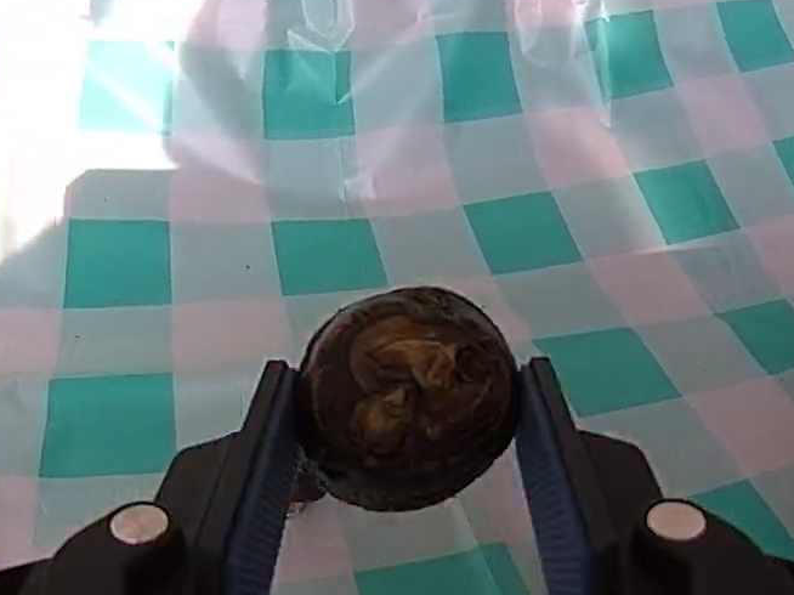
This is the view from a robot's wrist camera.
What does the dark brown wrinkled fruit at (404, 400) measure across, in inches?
Around 1.3 inches.
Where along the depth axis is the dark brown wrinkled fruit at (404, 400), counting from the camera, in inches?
Around 4.2 inches.
